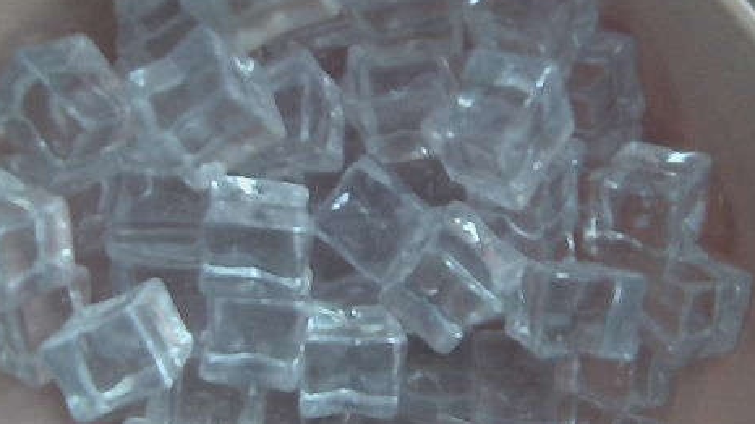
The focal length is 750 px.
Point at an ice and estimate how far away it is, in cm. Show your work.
Position in the image: (120, 350)
Edges: (96, 304), (141, 399)
Apparent size = sqrt((141 - 96)**2 + (399 - 304)**2) = 105 px
Actual size ~ 2.4 cm
Distance from the camera = focal length * actual size / apparent size = 750 * 2.4 / 105 = 17.1 cm
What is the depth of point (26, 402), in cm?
19.1
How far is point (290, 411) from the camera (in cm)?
18.7
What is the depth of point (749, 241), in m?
0.168
